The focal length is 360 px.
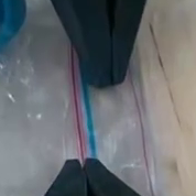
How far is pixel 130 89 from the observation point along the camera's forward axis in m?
0.122

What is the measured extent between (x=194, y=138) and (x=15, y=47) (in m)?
0.069

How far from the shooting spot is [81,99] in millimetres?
121

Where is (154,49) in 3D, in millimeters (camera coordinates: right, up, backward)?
(19, 17, -131)

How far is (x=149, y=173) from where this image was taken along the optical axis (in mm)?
110

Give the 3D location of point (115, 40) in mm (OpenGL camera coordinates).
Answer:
(5, 18, -118)

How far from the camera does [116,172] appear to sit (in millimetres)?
110

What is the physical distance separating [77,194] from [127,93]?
50 millimetres

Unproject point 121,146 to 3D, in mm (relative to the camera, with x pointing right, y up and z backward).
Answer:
(7, -15, -114)

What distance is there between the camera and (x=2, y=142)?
11.5 centimetres

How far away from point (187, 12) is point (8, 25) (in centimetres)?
6.6

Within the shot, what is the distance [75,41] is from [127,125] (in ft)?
0.106

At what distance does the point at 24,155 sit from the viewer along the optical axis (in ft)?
0.372

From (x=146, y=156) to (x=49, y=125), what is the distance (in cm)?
3.3

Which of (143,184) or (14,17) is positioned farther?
(14,17)

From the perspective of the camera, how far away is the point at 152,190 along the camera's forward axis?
0.108m

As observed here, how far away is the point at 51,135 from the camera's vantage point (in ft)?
0.381

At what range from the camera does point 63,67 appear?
12.7cm

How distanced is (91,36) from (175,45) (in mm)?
34
